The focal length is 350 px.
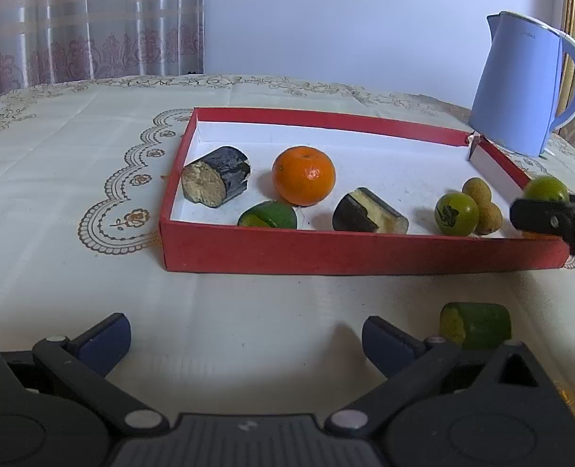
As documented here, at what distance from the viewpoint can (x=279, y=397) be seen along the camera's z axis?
0.130 meters

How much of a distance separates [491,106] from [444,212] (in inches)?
15.45

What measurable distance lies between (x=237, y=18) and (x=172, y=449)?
131.4 centimetres

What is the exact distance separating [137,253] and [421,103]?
0.594m

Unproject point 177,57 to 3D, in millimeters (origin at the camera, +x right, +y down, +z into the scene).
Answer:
(-389, -651, 1129)

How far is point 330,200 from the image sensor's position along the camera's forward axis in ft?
0.839

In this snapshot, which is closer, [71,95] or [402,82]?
[71,95]

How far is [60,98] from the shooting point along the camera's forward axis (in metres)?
0.428

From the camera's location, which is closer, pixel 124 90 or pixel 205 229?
pixel 205 229

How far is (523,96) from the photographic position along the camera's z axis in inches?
17.28

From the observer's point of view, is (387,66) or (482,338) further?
(387,66)

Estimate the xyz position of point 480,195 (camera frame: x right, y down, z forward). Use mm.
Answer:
(165, -32, 266)

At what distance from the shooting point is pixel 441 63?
3.206 ft

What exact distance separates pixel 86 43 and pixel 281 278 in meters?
0.906

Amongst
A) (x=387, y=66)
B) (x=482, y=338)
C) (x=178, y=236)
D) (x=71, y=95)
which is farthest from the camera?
(x=387, y=66)

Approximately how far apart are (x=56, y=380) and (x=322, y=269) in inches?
5.63

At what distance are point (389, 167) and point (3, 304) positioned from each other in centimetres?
32.0

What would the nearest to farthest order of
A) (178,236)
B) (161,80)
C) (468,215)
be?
(178,236) → (468,215) → (161,80)

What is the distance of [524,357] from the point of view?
0.073 meters

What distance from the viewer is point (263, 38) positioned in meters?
1.099

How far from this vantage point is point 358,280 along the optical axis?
0.638ft

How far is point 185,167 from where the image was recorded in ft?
0.708

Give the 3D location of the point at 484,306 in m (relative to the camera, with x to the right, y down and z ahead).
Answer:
(0.096, 0.035, 0.148)
